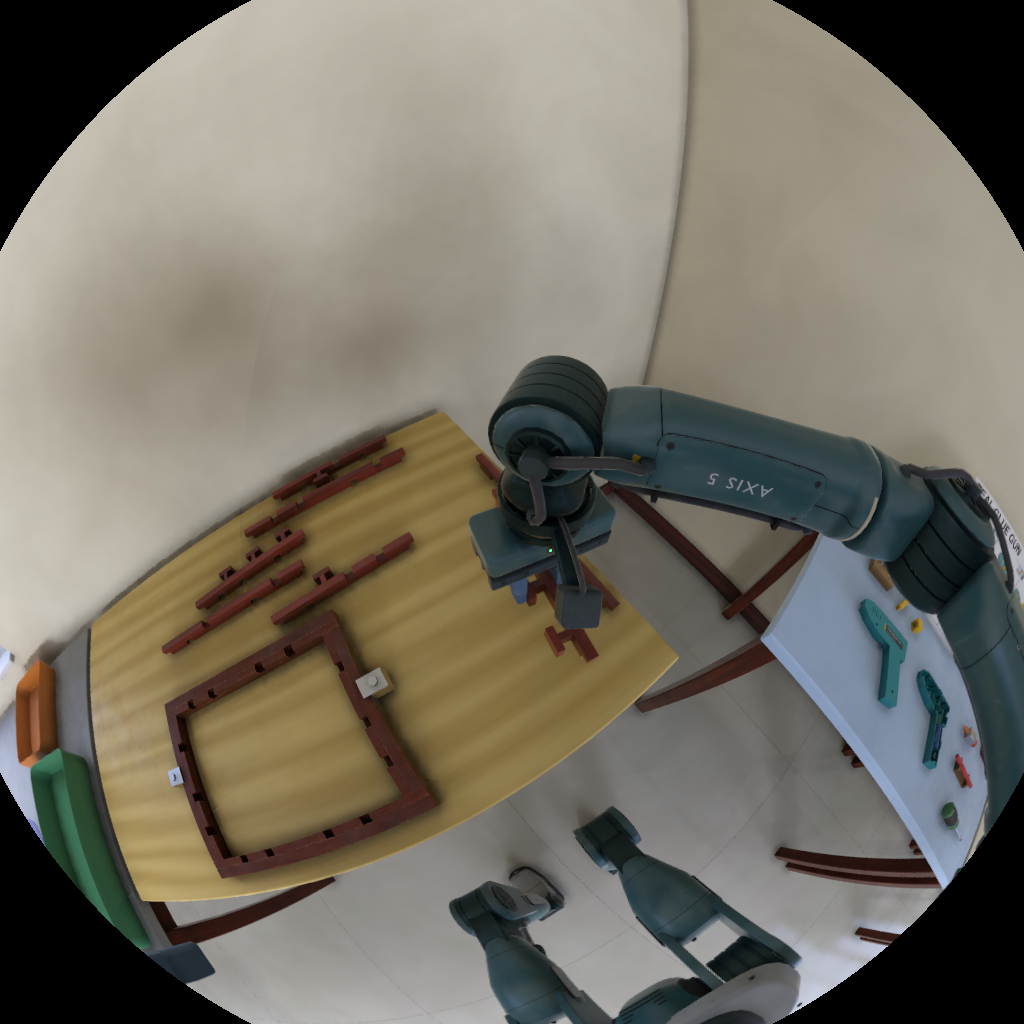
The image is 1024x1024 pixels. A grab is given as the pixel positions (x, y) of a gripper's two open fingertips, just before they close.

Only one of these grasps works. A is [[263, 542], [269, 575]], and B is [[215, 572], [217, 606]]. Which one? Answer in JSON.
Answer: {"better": "A", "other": "off_balance"}

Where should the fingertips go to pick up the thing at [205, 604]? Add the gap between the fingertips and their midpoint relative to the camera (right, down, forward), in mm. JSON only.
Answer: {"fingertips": [[233, 561], [245, 593]], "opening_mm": 77, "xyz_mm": [-435, 104, 426]}

